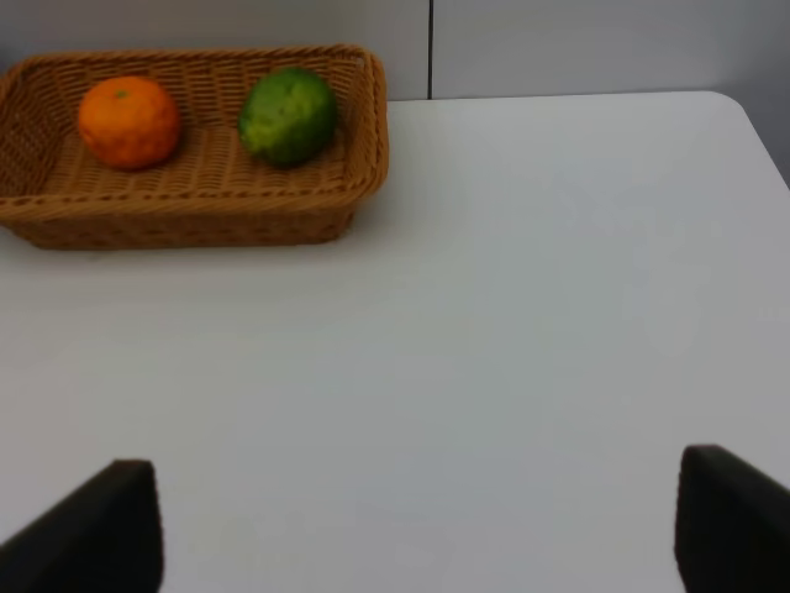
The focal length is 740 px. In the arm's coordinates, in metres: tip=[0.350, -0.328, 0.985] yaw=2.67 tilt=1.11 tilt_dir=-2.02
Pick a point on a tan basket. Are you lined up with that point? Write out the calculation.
Tan basket: pixel (185, 221)
Where the gripper would land if lowered straight down: below the picture
Offset right in the picture ≈ -0.155 m
Offset up in the picture ≈ 0.323 m
Picture right, in the arm's axes = (cos(yaw), sin(yaw)) = (cos(2.67), sin(2.67)) = (-0.891, 0.454)
Picture up, in the arm's axes = (-sin(yaw), cos(yaw)) = (-0.454, -0.891)
Move = offset right × picture right + offset up × picture up = -0.155 × (-0.891, 0.454) + 0.323 × (-0.454, -0.891) = (-0.009, -0.358) m
Target = tip + move = (0.350, -0.328) + (-0.009, -0.358) = (0.341, -0.686) m
Distance to move = √((-0.009)² + (-0.358)²) = 0.358 m
Lined up (within 0.02 m)? 0.358 ≥ 0.02, so no
